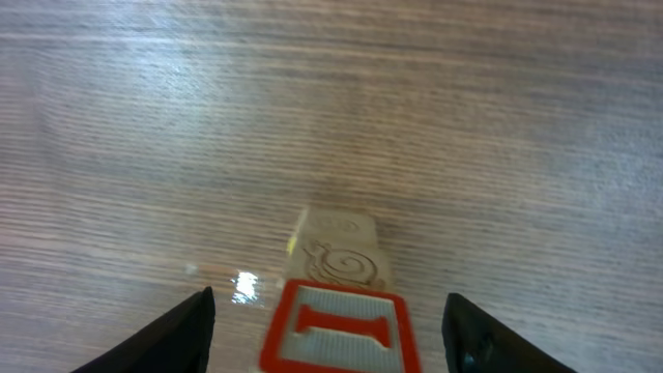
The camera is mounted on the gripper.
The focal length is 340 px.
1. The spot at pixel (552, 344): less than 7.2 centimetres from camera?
no
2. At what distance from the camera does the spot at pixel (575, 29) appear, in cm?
I'd say 11.9 centimetres.
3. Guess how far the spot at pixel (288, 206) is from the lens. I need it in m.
Roughly 0.146 metres.
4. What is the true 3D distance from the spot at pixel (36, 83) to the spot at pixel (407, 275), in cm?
My estimate is 18.1 centimetres.
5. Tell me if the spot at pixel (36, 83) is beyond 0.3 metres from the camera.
no
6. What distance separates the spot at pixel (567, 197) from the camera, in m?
It's roughly 0.134 metres from the lens.
